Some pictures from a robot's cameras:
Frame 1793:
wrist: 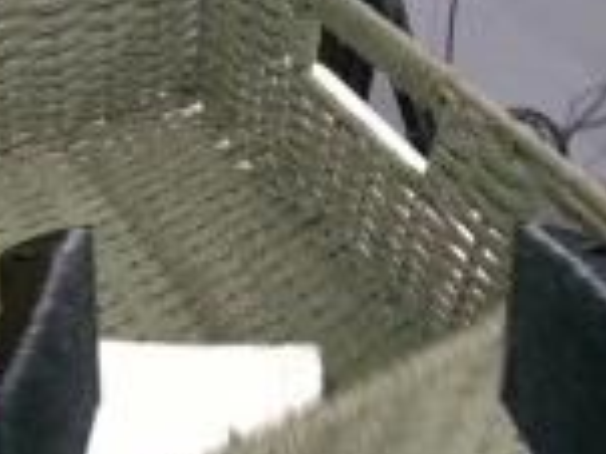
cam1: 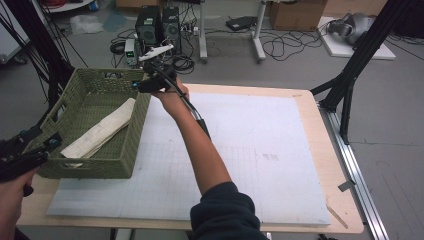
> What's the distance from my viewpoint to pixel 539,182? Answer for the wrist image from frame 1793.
0.294m.
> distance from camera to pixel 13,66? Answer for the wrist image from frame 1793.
0.394m.
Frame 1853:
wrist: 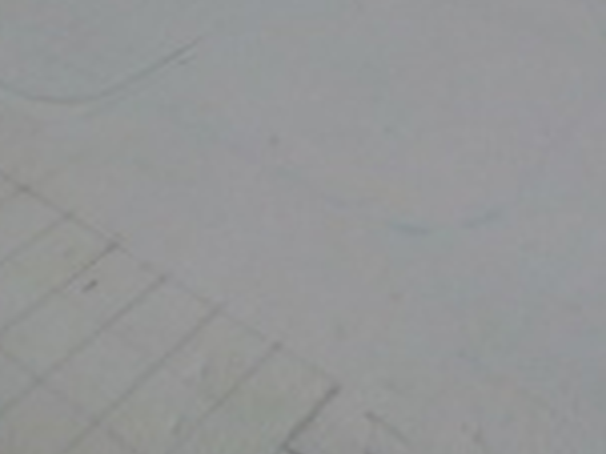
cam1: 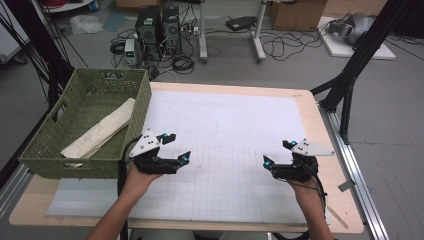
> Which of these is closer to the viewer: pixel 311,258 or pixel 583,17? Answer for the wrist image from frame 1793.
Pixel 311,258.
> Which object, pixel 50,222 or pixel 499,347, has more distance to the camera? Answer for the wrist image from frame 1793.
Pixel 50,222.
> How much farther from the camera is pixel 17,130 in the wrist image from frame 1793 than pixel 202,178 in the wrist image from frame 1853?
0.142m.
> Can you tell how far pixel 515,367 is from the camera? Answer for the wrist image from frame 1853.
0.235m.
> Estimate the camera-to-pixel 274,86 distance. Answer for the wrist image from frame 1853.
0.319m.
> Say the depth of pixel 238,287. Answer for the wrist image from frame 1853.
0.244m.
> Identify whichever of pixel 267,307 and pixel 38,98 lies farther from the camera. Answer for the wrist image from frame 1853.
Pixel 38,98.
